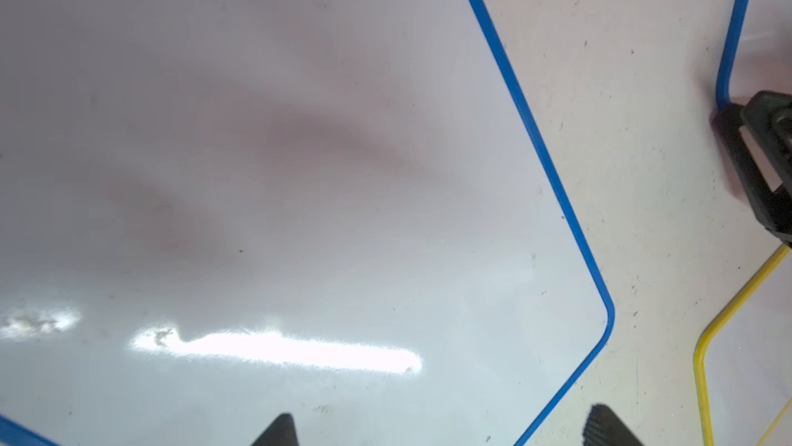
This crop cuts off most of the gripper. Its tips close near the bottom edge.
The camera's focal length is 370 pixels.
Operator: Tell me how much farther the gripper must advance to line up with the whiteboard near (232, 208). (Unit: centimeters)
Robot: Approx. 5.6 centimeters.
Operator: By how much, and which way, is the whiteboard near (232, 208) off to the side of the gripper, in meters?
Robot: My estimate is 0.069 meters left.
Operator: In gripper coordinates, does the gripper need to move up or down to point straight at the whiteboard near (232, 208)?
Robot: Move up.
